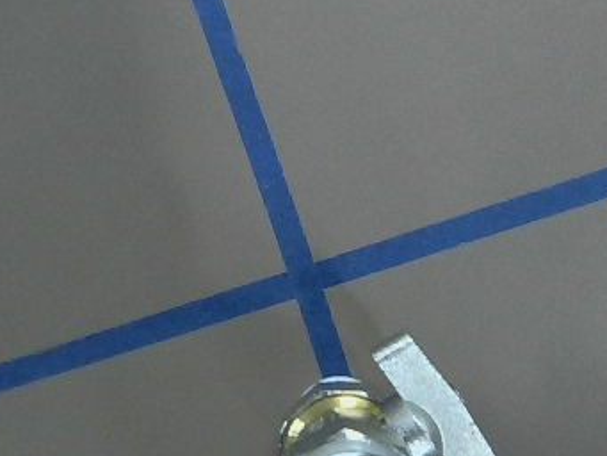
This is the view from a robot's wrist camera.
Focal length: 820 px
Checking: how far is pixel <246, 367> from the blue tape crossing at <303, 273>? A rough figure will do. Tell me briefly.

Close to 39 mm.

Checking: how far is pixel <504, 378> from pixel <250, 440>? A rough figure will do. Tell me briefly.

Close to 91 mm.

Checking: how far is pixel <82, 268> from pixel <381, 346>? A rough figure will do. Tell me briefly.

Close to 108 mm.

Checking: how far is pixel <531, 280> from pixel <518, 125>? A rough figure will do. Tell me briefly.

Close to 53 mm.

What's the distance to the blue tape crossing at <303, 273> from the camera position? A rough figure will do. Tell me briefly.

Roughly 288 mm from the viewpoint.

